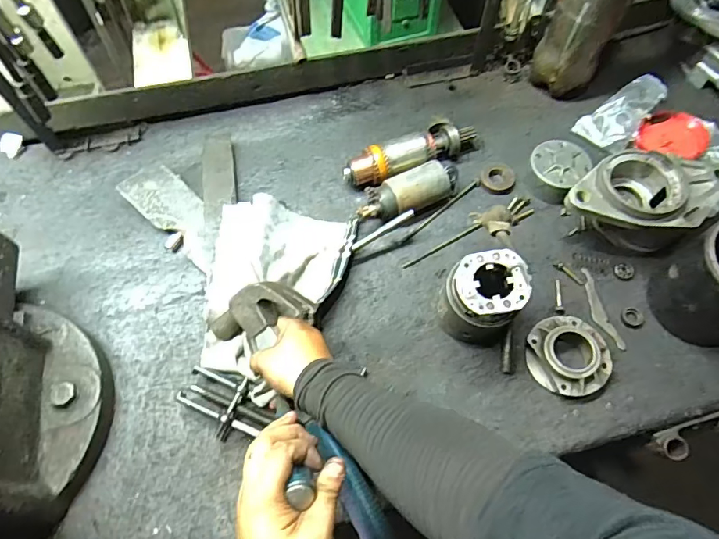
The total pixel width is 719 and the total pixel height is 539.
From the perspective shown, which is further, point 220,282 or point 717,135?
point 717,135

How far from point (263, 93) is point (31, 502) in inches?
22.79

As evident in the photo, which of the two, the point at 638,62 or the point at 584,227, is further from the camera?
the point at 638,62

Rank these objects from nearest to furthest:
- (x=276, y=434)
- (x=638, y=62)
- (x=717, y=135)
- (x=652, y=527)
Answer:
(x=652, y=527), (x=276, y=434), (x=717, y=135), (x=638, y=62)

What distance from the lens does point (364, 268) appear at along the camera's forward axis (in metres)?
0.58

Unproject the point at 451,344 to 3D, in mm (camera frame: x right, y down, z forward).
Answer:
(108, 88, 544)

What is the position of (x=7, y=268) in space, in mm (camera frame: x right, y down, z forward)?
(-387, -1, 506)

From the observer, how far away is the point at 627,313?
1.822 ft

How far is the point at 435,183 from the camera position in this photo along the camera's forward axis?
0.58m

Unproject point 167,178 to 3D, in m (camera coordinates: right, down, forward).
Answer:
(-0.258, -0.122, 0.620)

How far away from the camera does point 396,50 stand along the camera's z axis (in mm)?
709

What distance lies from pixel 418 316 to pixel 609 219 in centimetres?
24.3

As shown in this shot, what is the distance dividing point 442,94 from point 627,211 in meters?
0.34

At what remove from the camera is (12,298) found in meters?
0.50

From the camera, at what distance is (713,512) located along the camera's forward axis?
45.67 inches

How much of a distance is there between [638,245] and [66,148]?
0.80m

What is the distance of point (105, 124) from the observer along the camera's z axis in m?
0.67

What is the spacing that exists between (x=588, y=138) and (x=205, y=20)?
1888 millimetres

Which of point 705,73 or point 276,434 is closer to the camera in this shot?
point 276,434

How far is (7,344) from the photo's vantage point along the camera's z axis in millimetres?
435

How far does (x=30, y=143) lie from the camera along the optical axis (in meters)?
0.66

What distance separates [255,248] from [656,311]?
0.49 metres

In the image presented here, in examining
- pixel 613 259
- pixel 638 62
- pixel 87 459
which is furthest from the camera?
pixel 638 62
